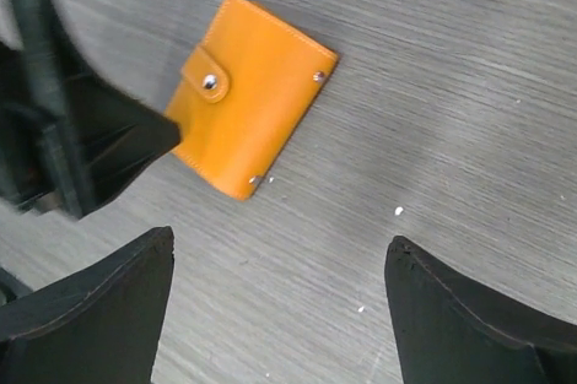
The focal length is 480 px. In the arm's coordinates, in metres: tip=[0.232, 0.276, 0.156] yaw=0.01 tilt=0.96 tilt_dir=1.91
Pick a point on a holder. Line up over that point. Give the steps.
Holder: pixel (253, 96)
Going straight down, the gripper lands at: (379, 221)
Error right in the image ~ -0.068 m
Error up in the image ~ 0.072 m
Image right, in the arm's axes = (cos(yaw), sin(yaw)) = (cos(0.01), sin(0.01)) = (1.000, 0.010)
Image up, in the arm's axes = (-sin(yaw), cos(yaw)) = (-0.010, 1.000)
Move = error right * image right + error up * image up = -0.068 * (1.000, 0.010) + 0.072 * (-0.010, 1.000) = (-0.069, 0.071) m
Goal = tip + move = (0.232, 0.276) + (-0.069, 0.071) = (0.163, 0.347) m
Length of the move = sqrt((-0.069)**2 + 0.071**2) = 0.099 m
Already lined up (within 0.02 m)? 0.099 >= 0.02, so no
